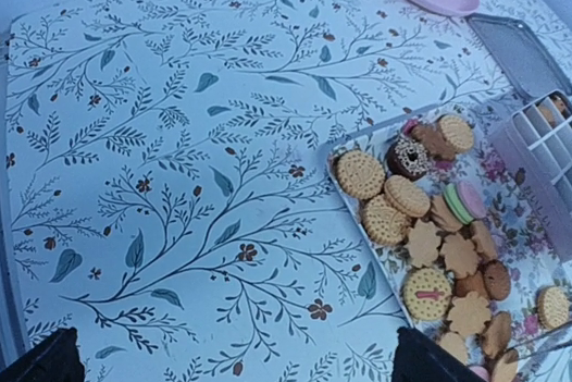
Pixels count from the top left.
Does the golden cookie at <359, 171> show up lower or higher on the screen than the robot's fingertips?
higher
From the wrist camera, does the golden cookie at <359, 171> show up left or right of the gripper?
right
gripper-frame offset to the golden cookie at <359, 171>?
right 0.111 meters, down 0.056 meters, forward 0.230 meters
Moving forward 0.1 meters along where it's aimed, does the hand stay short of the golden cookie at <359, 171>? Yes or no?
yes
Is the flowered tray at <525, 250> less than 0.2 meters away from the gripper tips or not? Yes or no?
no
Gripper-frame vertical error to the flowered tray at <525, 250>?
down 0.128 meters
